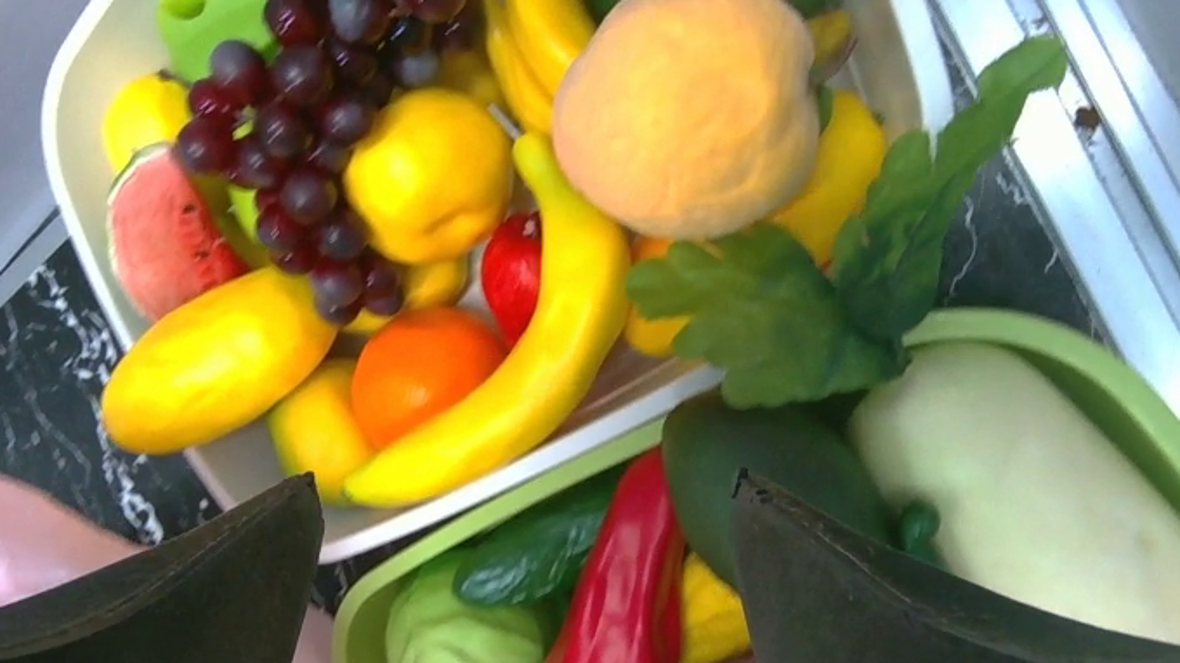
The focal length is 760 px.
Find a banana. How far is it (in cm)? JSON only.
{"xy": [554, 28], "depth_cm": 26.2}
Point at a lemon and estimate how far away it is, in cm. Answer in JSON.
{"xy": [431, 176], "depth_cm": 28.5}
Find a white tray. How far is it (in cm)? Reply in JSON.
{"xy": [110, 54], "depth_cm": 34.8}
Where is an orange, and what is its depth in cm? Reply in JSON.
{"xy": [436, 351], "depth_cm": 32.5}
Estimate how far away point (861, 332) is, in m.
0.224
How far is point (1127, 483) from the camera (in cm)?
22.1
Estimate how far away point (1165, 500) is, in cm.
22.6
